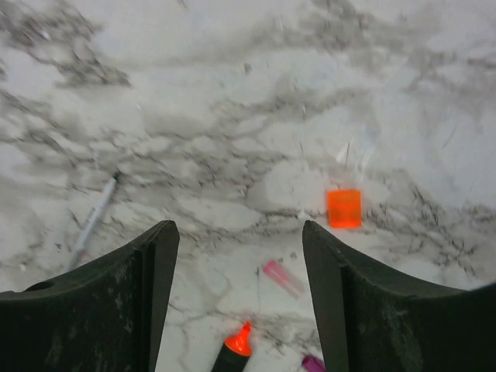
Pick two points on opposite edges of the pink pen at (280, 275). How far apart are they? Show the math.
Real size ≈ 4.2 cm
Edges: (266, 263), (302, 293)
Size in pixels = √((302 − 266)² + (293 − 263)²) = 47 px
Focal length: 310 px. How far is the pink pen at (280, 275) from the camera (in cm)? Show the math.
Depth = focal length × real size / size in pixels = 310 × 4.2 / 47 = 27.7 cm
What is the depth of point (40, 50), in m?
0.27
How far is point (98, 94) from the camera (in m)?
0.27
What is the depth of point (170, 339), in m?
0.29
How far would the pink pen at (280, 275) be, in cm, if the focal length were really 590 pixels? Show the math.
Depth = focal length × real size / size in pixels = 590 × 4.2 / 47 = 52.7 cm
